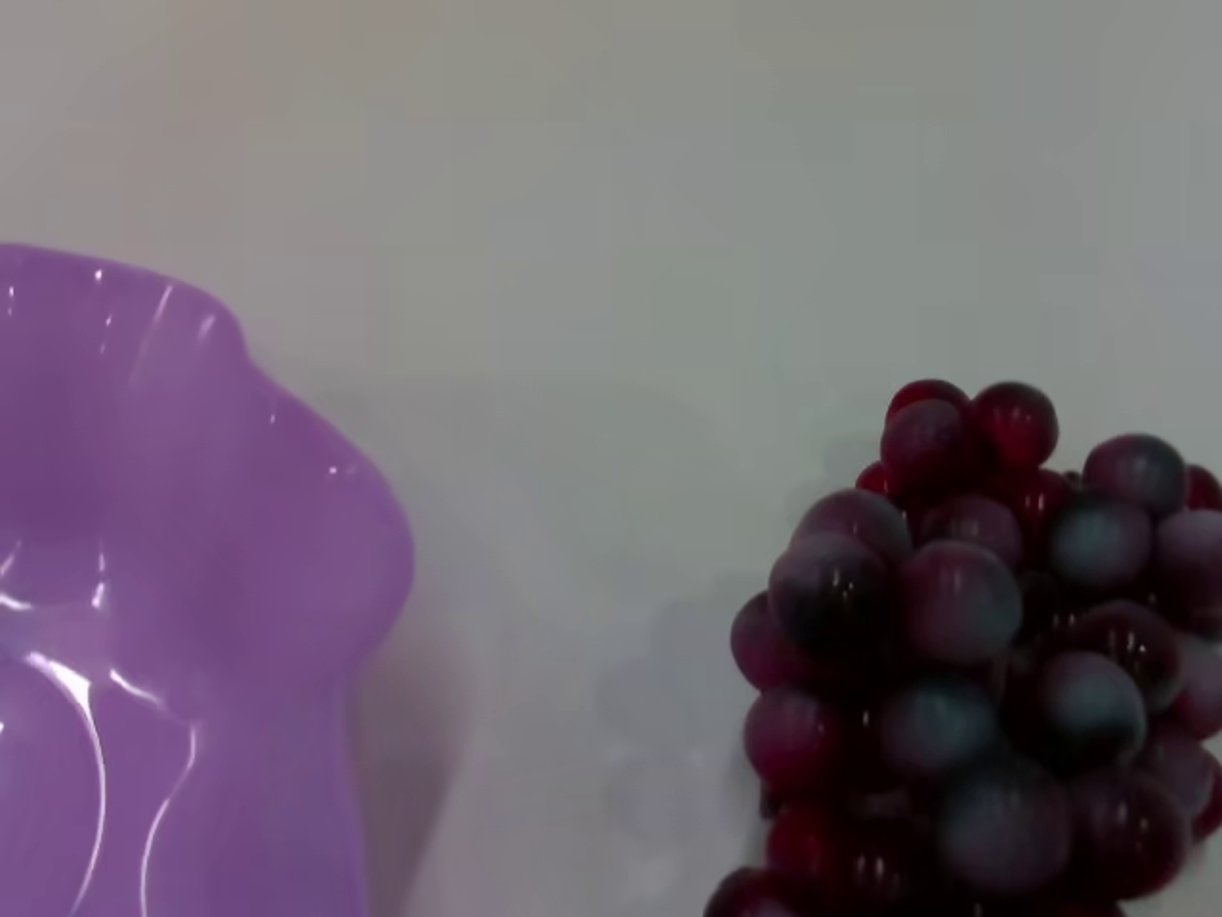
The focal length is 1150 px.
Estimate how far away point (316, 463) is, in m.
0.208
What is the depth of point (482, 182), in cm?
34.3
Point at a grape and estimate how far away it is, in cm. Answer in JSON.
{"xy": [976, 650], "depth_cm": 17.7}
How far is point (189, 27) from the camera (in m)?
0.399
